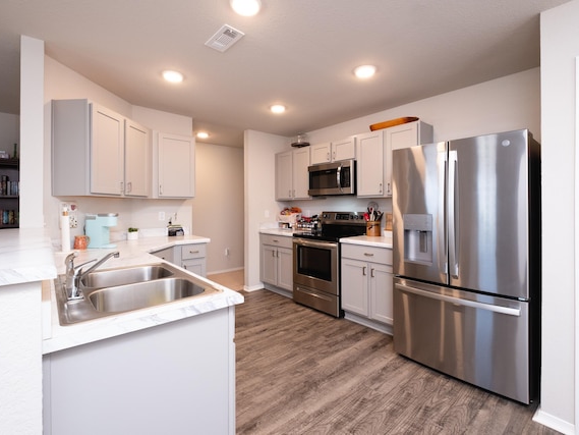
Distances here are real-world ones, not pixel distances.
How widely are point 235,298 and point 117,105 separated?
294 cm

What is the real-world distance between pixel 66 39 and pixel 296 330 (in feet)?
10.1

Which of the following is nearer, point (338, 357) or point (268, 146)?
point (338, 357)

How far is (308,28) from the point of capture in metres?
1.97

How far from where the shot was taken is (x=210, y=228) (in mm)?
5497

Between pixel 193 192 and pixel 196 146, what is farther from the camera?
pixel 196 146

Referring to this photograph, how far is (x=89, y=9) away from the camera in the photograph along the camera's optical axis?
1.77m

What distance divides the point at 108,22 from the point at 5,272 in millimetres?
1928

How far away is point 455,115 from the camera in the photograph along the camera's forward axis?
3.04 m

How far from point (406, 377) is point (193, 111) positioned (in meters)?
3.50

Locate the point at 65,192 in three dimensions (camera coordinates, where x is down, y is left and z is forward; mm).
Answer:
(-204, 1797, 2363)

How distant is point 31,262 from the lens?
0.73m

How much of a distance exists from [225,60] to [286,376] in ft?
8.19

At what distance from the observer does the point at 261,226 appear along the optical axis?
4573 mm

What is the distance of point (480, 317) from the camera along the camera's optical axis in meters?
2.03

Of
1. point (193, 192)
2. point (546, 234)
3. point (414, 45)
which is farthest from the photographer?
point (193, 192)

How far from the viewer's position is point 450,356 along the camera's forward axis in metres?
2.18

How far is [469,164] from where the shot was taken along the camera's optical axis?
2.05 m

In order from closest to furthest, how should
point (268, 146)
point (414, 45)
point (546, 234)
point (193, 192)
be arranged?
point (546, 234) < point (414, 45) < point (193, 192) < point (268, 146)

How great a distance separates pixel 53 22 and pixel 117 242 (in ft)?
6.40

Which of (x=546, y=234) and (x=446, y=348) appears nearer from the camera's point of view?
(x=546, y=234)

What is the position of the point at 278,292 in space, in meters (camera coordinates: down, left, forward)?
(1.10, 0.17, 4.33)

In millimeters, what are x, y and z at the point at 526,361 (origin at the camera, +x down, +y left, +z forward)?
(890, -1470, 1867)
